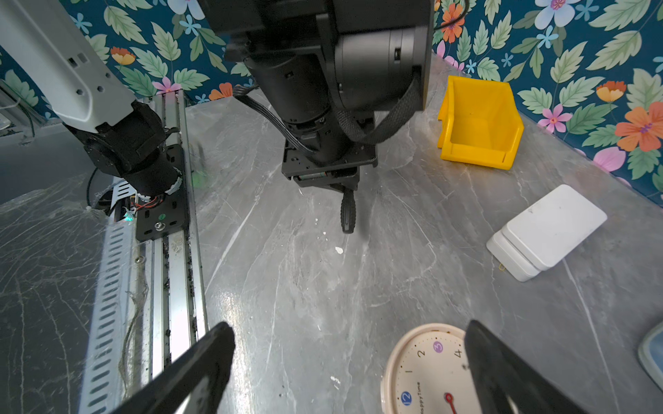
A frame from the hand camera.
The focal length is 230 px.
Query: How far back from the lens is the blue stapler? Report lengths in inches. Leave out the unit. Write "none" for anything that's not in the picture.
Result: none
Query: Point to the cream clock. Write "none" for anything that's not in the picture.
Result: (427, 372)
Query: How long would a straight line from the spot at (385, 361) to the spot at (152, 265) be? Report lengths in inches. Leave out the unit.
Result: 13.5
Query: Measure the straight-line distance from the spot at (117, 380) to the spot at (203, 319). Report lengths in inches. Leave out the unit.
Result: 3.7
